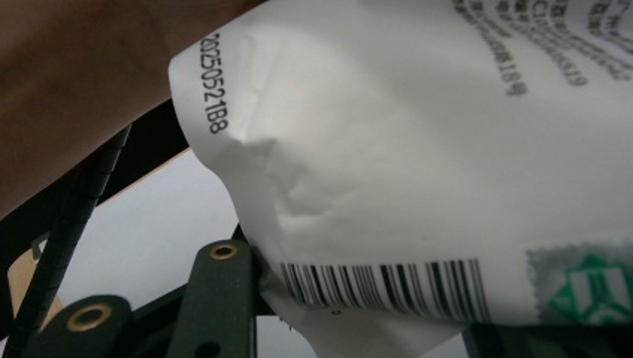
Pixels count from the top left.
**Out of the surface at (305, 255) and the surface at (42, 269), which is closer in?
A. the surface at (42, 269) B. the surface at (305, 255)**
B. the surface at (305, 255)

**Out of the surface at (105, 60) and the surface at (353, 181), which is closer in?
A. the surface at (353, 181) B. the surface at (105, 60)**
A. the surface at (353, 181)

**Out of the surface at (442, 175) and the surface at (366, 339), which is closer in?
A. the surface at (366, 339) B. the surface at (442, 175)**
B. the surface at (442, 175)

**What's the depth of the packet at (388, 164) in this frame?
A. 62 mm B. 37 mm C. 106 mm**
A. 62 mm

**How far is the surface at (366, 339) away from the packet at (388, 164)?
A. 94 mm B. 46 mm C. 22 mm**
B. 46 mm

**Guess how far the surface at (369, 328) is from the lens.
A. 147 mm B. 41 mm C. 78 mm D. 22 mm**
C. 78 mm

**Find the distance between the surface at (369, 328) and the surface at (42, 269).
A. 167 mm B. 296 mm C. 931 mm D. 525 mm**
A. 167 mm

